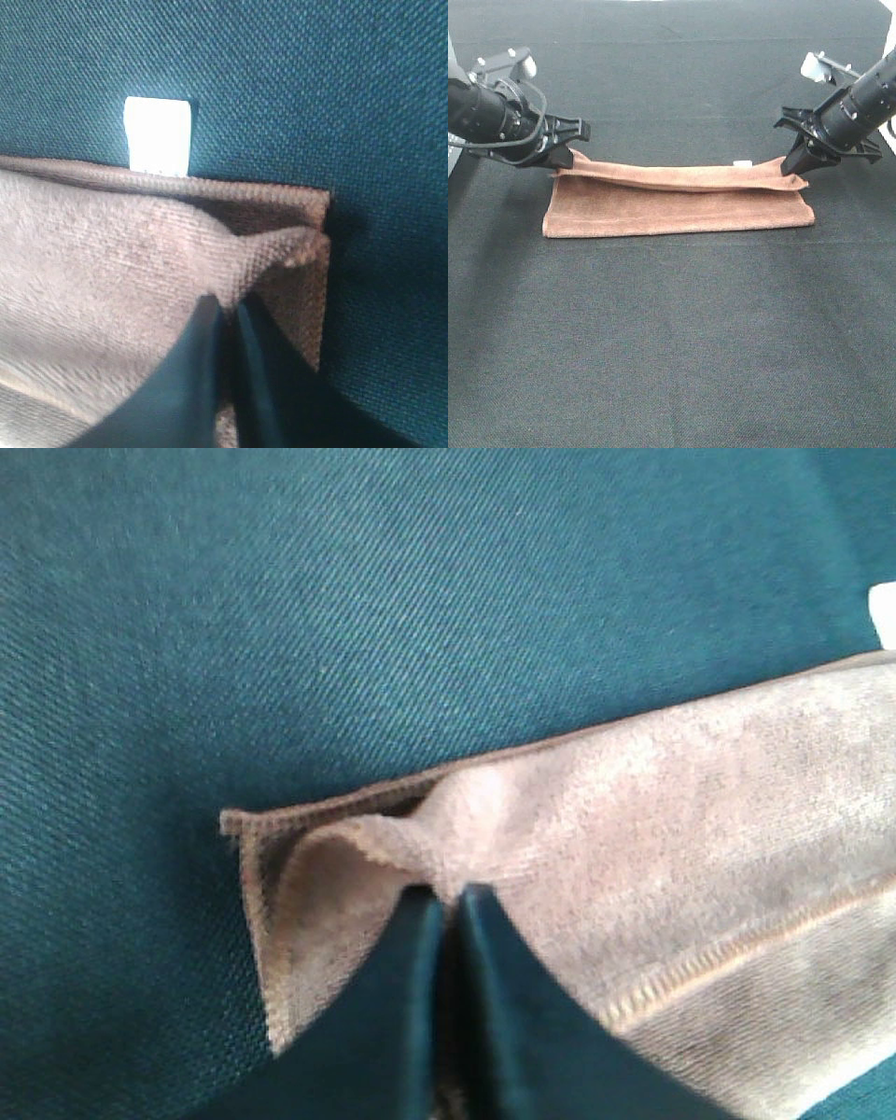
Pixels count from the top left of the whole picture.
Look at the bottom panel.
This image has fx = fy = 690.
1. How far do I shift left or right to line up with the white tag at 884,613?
right: 175 millimetres
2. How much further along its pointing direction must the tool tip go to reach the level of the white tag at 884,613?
~171 millimetres
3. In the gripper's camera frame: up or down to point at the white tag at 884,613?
up
